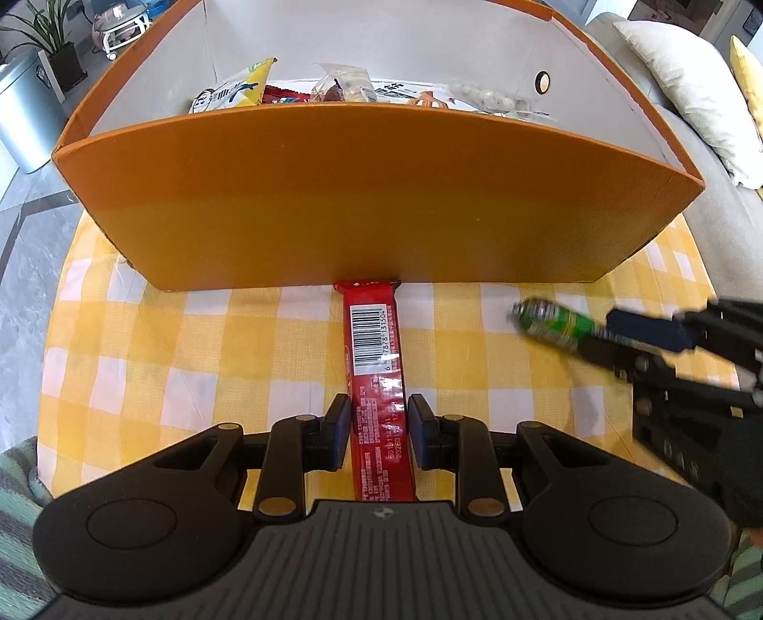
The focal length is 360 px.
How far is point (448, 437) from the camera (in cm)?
10.4
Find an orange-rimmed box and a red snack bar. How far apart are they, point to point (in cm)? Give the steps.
Orange-rimmed box: at (263, 194), depth ~ 11.7 cm
Red snack bar: at (382, 474), depth ~ 13.9 cm
Gap in the image plane ~ 11.7 cm
Depth gap = 13.9 - 11.7 = 2.2 cm
Total distance = sqrt(gap in the image plane**2 + depth gap**2) = sqrt(11.7**2 + 2.2**2) = 11.9 cm
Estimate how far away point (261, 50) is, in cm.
21.7
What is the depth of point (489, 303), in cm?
19.9
